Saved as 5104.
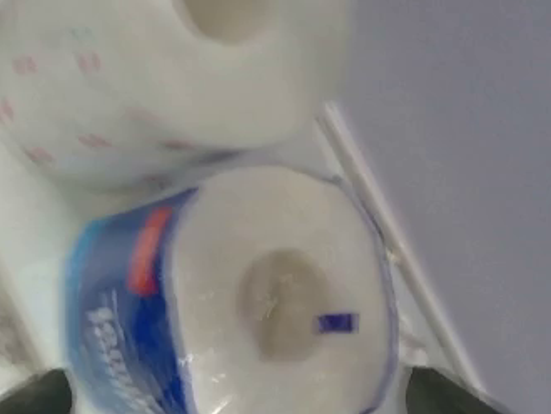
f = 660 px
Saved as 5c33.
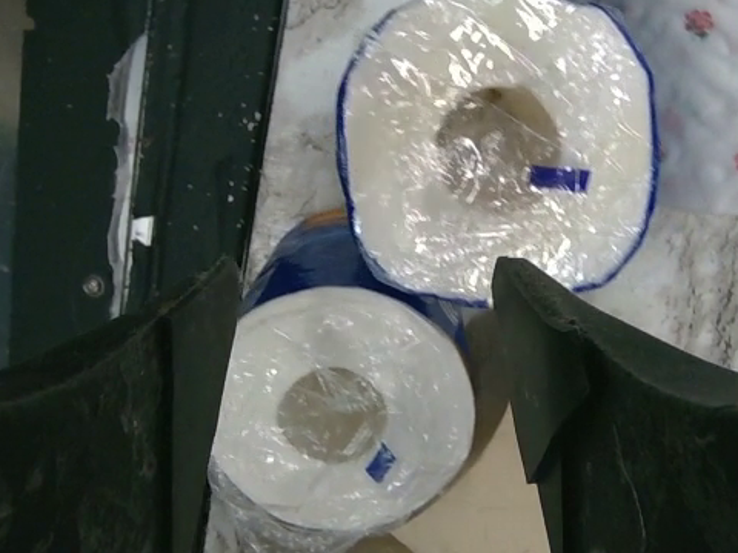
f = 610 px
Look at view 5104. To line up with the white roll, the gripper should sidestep left.
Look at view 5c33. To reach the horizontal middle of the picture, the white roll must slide left.
